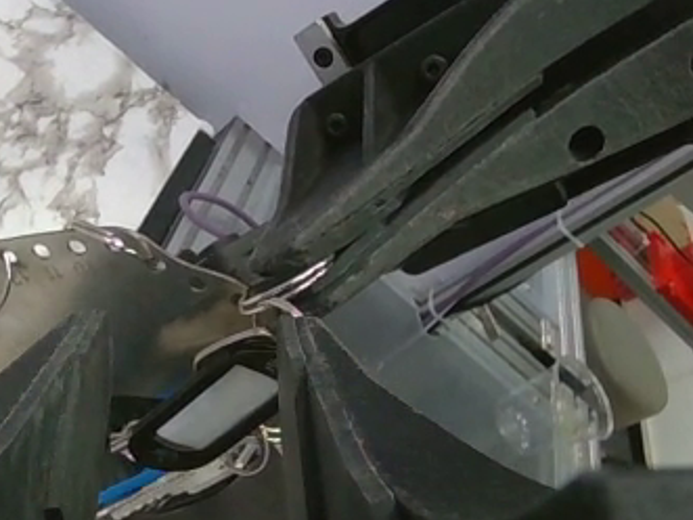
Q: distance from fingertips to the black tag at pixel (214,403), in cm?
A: 2.8 centimeters
